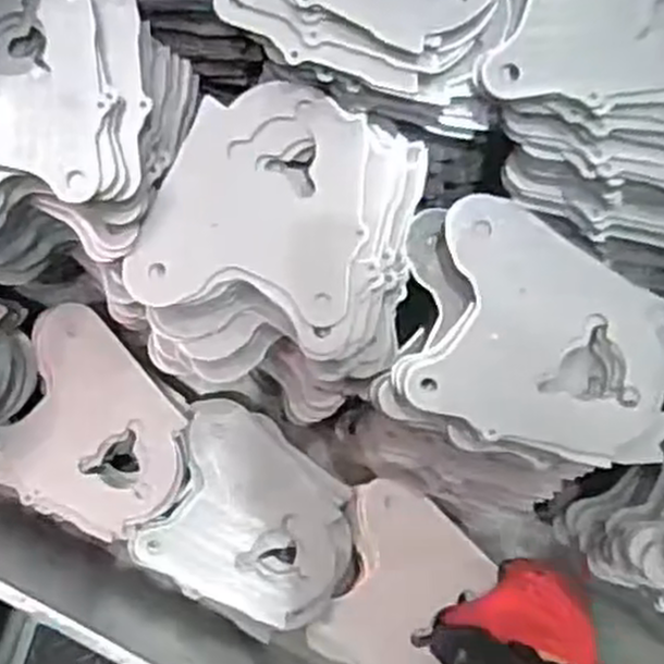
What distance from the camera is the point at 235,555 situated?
615mm

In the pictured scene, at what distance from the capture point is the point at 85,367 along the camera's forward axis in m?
0.60

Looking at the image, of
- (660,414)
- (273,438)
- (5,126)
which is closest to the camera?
(5,126)

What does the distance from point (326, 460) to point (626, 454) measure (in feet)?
0.76

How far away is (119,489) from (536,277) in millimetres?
310

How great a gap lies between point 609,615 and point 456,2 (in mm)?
481

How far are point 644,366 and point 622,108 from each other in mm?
147

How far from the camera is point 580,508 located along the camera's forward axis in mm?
618

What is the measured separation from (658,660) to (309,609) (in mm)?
283

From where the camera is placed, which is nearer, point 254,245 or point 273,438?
point 254,245

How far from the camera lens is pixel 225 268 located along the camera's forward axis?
1.643ft

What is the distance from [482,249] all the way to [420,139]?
7.6 cm

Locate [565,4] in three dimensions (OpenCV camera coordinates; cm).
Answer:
(12.4, -18.0, 51.7)

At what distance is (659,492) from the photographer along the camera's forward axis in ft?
1.92

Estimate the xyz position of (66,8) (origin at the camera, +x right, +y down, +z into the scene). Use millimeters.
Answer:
(-161, -194, 507)

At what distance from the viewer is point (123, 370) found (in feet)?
1.96

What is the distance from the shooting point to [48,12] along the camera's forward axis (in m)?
0.51

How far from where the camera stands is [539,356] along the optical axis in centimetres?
53.4

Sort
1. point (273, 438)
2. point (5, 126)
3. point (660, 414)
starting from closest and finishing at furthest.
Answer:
1. point (5, 126)
2. point (660, 414)
3. point (273, 438)

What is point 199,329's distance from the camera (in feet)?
1.76

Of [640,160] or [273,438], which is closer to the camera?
[640,160]

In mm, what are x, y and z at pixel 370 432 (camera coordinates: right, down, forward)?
(24, 74, 620)
